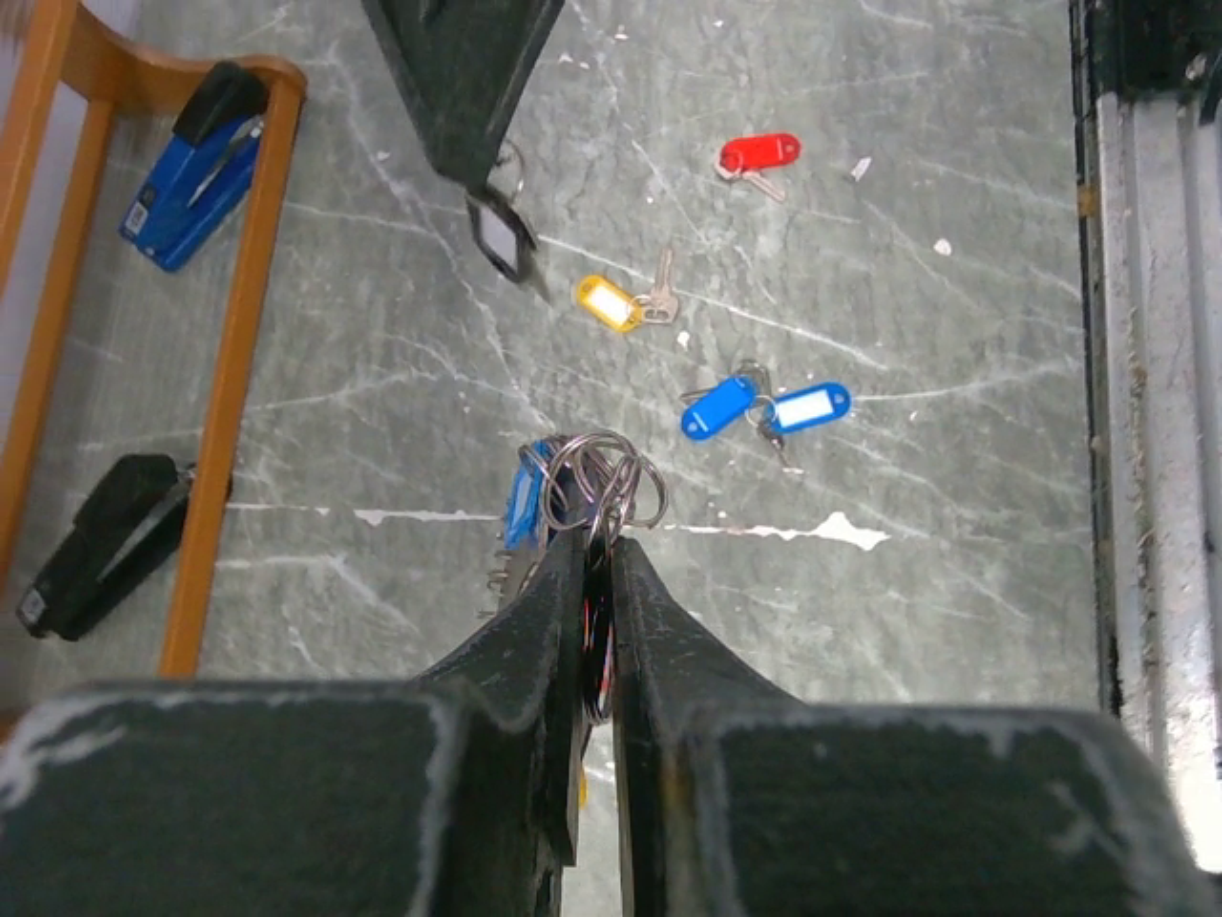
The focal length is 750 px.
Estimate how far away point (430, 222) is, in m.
0.518
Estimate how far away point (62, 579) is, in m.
0.465
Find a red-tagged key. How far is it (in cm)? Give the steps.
Position in the image: (766, 151)
Opposite edges: (720, 157), (801, 147)
Size in pixels = sqrt((801 - 720)^2 + (157 - 147)^2) = 82 px
Actual size: about 5.1 cm
Depth = focal length * actual size / size in pixels = 750 * 5.1 / 82 = 46.6 cm
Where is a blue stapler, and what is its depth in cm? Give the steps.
Position in the image: (201, 176)
Opposite edges: (155, 260), (255, 75)
Size in pixels = sqrt((255 - 155)^2 + (260 - 75)^2) = 210 px
Actual size: about 15.0 cm
Depth = focal length * actual size / size in pixels = 750 * 15.0 / 210 = 53.6 cm
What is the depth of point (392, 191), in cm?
53.1
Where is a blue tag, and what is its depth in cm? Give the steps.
Position in the image: (728, 402)
Opposite edges: (685, 434), (750, 384)
Size in pixels = sqrt((750 - 685)^2 + (434 - 384)^2) = 82 px
Actual size: about 4.8 cm
Depth = focal length * actual size / size in pixels = 750 * 4.8 / 82 = 43.9 cm
